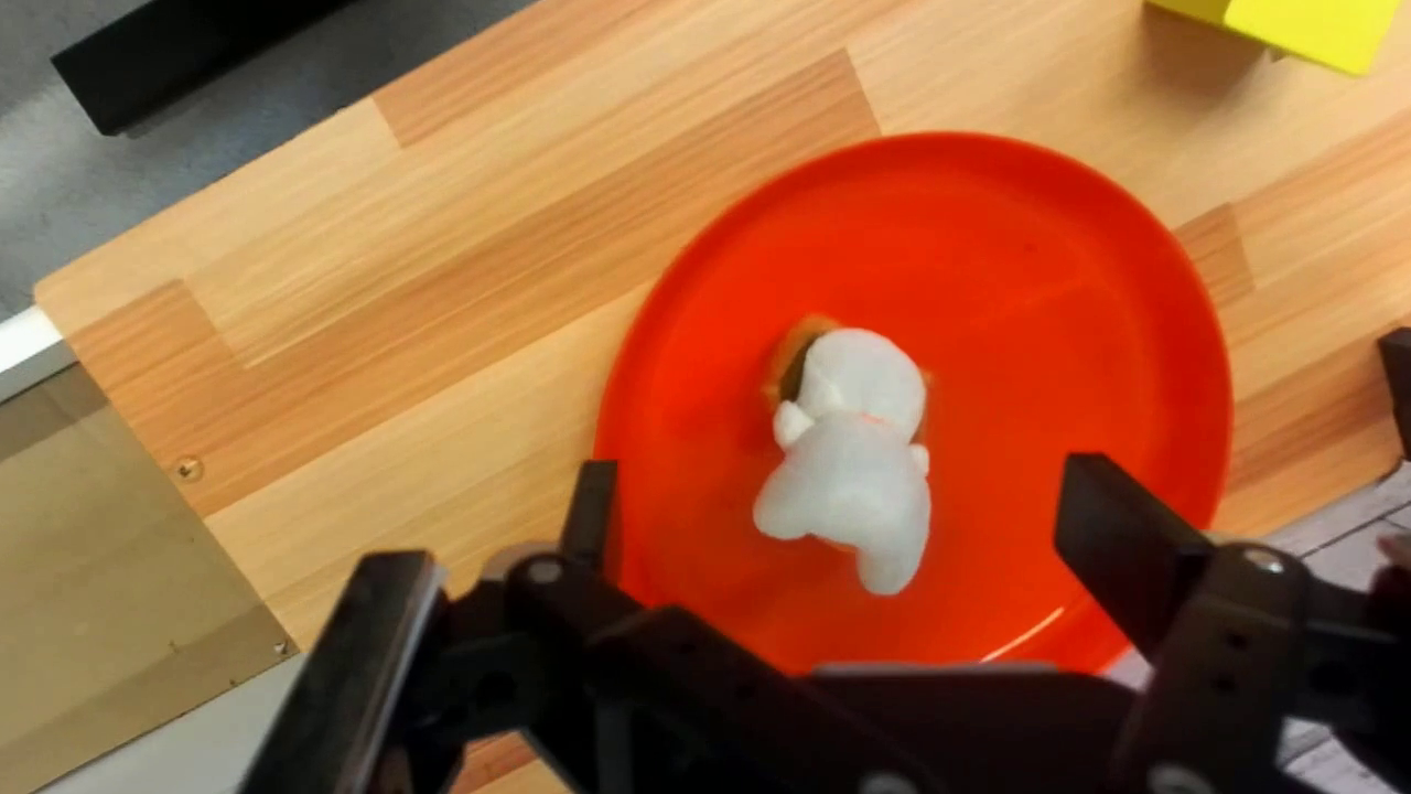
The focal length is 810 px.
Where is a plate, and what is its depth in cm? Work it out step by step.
Position in the image: (948, 238)
Endpoints: (602, 404), (1230, 401)
Size in the image = sqrt((1230 - 602)^2 + (404 - 401)^2) = 628 px
True size: about 19.3 cm
Distance from the camera = focal length * true size / size in the image = 810 * 19.3 / 628 = 24.9 cm
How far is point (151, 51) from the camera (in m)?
0.725
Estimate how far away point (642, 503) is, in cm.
24.8
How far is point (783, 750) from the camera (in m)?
0.074
